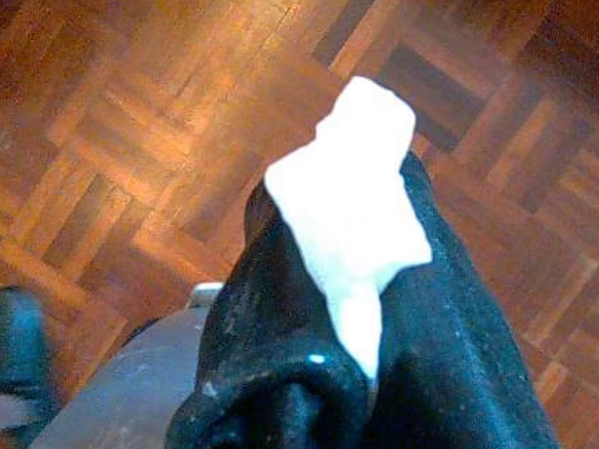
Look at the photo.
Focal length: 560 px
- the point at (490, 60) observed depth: 68 centimeters
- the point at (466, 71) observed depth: 68 centimeters
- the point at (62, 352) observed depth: 67 centimeters
